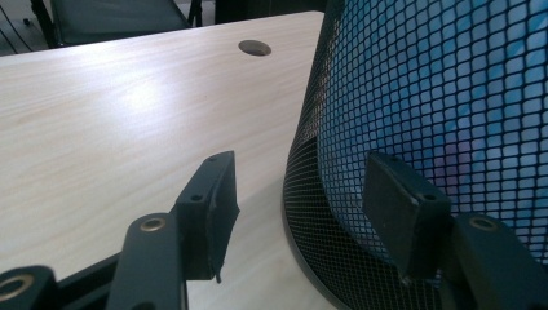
(1) Camera-to-spot at pixel <469, 224> range? Give it in cm.
Solution: 6.9 cm.
(2) Is the spot at pixel <419, 13> nearer than 20 cm to the camera or not?
Solution: Yep.
(3) Which one is more in the foreground, the spot at pixel <296, 168> or the spot at pixel <234, 127>?
Solution: The spot at pixel <296, 168>.
(4) checking depth order, the spot at pixel <487, 103> or the spot at pixel <246, 133> nearer the camera?
Solution: The spot at pixel <487, 103>.
(5) How far is the spot at pixel <89, 286> located from the spot at pixel <234, 127>? Give it in cm.
Solution: 22.8 cm.
(6) what is distance between the spot at pixel <419, 13> and the spot at pixel <246, 133>
Give it in cm.
Solution: 20.5 cm.
